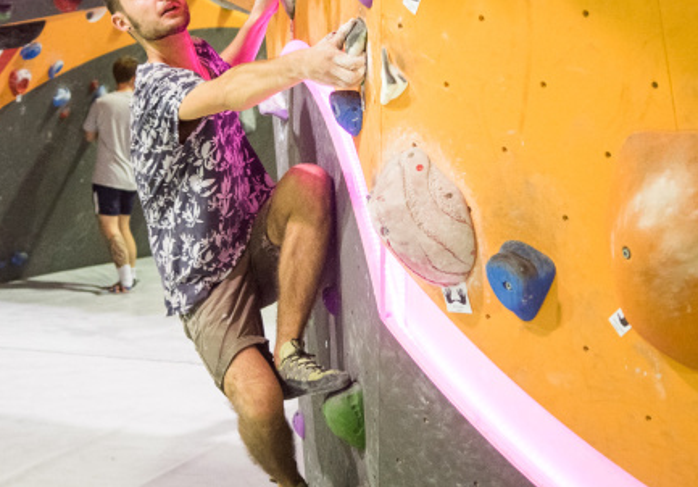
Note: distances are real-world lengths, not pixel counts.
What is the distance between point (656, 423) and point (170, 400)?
2.40 metres

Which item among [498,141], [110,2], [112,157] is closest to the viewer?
[498,141]

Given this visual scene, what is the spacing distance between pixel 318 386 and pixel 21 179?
4.43m

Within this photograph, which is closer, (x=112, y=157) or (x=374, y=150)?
(x=374, y=150)

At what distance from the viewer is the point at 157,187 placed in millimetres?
2015

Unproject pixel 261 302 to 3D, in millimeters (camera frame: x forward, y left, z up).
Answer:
(2123, 195, -130)

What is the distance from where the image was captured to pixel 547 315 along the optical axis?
56.9 inches

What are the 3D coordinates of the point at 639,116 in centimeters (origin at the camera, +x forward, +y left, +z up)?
(124, -39, 17)

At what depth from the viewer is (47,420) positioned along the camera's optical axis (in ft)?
10.9

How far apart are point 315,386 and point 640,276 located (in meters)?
0.81

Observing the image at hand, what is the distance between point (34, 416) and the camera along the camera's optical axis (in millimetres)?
3345

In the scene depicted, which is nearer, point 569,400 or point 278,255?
point 569,400

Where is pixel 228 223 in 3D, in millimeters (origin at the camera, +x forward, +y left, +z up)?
(2049, 264, 45)

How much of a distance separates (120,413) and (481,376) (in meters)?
2.11

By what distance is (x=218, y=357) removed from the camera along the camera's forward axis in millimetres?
1986

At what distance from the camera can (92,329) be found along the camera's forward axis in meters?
4.61

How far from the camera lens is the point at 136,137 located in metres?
2.01

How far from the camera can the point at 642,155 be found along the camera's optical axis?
1239 millimetres

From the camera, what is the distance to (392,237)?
1.55 metres

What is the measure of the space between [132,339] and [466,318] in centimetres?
308

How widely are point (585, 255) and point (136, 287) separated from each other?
14.8 ft

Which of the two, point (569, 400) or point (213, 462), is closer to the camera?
point (569, 400)

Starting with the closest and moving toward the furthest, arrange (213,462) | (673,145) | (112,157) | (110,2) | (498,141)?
(673,145)
(498,141)
(110,2)
(213,462)
(112,157)
